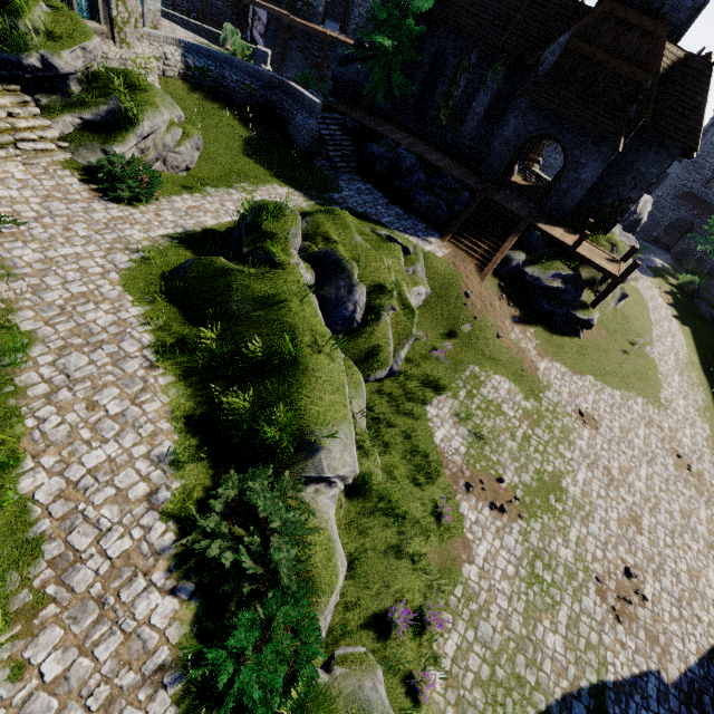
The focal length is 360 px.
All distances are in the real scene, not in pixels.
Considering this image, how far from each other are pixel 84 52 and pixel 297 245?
9.38 metres

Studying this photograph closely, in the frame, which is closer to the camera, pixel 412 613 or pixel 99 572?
pixel 99 572

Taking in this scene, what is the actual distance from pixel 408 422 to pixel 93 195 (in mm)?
12924

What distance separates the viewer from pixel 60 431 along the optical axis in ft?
21.3

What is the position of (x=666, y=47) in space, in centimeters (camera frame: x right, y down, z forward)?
(1622, -1622, 1870)

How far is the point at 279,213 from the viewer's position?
477 inches

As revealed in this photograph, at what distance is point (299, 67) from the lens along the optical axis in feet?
121

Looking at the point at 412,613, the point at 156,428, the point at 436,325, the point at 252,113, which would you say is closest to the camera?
the point at 156,428

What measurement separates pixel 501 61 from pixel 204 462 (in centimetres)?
2782

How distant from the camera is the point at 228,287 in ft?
30.8

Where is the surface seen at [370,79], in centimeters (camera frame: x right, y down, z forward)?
(92, -1831, 2358)

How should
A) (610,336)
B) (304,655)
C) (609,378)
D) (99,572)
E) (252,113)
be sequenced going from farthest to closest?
(610,336) > (252,113) > (609,378) > (304,655) > (99,572)

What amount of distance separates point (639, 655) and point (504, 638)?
14.9 feet

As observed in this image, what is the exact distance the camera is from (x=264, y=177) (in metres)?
17.6

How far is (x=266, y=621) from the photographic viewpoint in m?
6.09

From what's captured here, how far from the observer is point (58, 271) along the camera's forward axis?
8.84 meters

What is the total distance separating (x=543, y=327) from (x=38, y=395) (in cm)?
2194

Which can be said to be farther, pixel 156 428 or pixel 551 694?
pixel 551 694

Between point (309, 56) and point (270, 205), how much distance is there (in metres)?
35.9

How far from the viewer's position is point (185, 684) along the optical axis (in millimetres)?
5418

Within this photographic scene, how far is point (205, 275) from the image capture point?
31.7 feet

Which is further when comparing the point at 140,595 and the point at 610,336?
the point at 610,336

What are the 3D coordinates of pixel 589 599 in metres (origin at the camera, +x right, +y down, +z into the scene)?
(7.15, 7.46, 10.97)
